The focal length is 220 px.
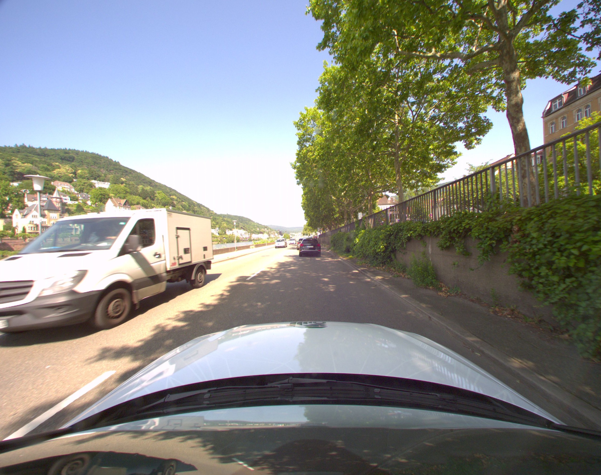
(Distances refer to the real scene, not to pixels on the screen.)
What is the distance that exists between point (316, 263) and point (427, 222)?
807cm

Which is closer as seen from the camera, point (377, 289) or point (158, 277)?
point (158, 277)

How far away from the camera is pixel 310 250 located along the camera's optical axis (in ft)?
58.2

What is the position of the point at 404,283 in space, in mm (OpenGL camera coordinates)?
(2911, -1368, -6539)

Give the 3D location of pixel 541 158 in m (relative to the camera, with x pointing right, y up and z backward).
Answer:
(3.62, 1.18, -3.44)

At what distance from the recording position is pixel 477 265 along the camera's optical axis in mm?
4508

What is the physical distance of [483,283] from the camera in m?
4.44

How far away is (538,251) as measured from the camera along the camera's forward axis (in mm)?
2902

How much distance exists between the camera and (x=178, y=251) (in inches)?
245

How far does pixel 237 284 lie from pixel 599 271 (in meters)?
7.52

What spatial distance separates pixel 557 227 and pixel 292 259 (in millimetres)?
14246

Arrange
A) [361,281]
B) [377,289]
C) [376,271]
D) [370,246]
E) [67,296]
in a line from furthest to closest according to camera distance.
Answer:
[370,246] → [376,271] → [361,281] → [377,289] → [67,296]

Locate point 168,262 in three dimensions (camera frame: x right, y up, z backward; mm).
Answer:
(-3498, -669, -5767)

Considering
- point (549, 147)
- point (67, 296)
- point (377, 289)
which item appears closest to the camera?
point (549, 147)

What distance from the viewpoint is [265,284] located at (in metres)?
7.49

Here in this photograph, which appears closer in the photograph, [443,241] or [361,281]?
[443,241]

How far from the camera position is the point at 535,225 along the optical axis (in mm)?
3103

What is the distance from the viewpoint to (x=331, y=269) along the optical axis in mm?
10886

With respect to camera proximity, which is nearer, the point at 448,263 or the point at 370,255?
the point at 448,263

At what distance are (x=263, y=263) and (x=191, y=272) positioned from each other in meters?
6.43

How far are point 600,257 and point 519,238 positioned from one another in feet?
3.86

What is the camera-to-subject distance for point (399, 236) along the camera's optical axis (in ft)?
25.1

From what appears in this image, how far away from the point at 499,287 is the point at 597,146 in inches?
94.2
